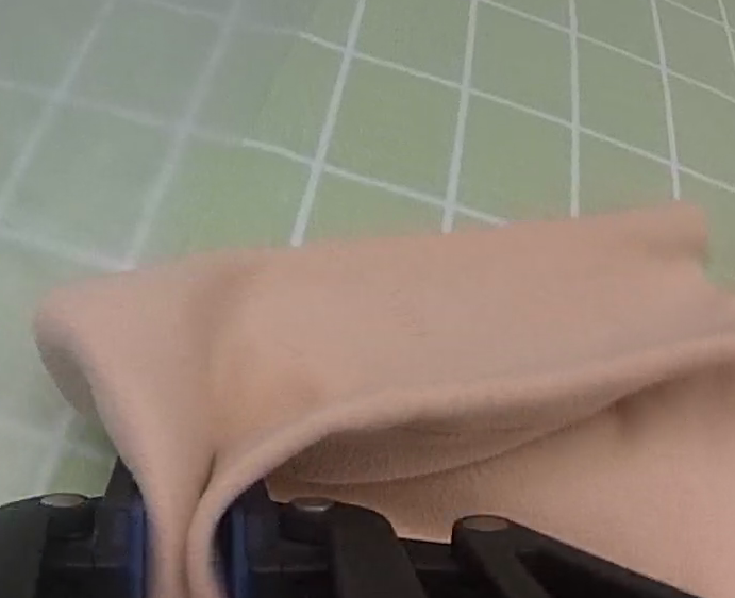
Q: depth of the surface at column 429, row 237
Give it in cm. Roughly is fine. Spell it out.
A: eighteen centimetres
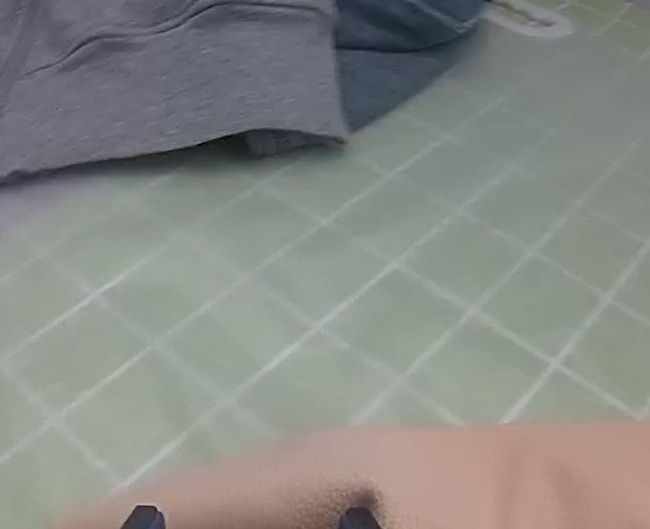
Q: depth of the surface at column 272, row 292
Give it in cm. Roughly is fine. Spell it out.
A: twenty-nine centimetres
